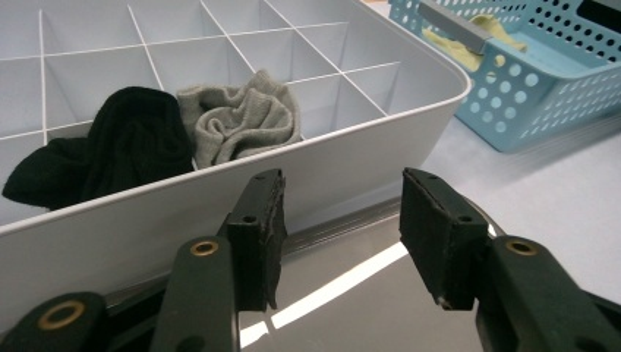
- Camera distance of the rolled black sock near 110,150? No need to be exact.
- 144 mm
- How far into the scene is the rolled grey sock near 239,116, counting from the camera? No need to be exact.
- 176 mm
- Say the depth of the surface at 460,255. No need to be exact.
- 73 mm
- What's the depth of the surface at 107,88 in this frame? No need to be exact.
- 235 mm
